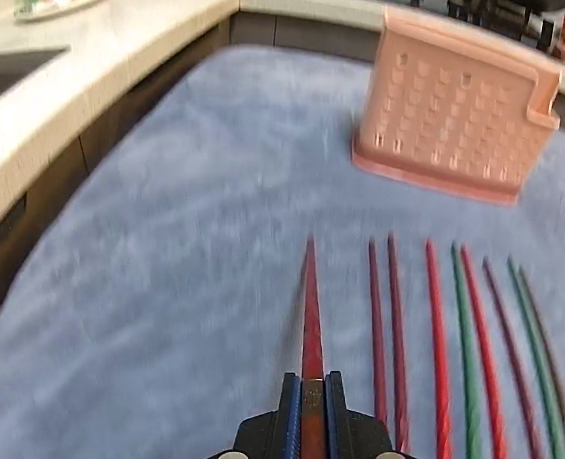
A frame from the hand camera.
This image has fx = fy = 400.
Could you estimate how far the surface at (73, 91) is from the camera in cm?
35.5
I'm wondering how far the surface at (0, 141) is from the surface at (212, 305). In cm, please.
24.6
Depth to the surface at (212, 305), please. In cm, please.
26.2
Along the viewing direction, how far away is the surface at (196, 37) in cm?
59.1
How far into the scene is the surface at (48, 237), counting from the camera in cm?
29.2
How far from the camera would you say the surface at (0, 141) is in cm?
29.1
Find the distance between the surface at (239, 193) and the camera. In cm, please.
34.3
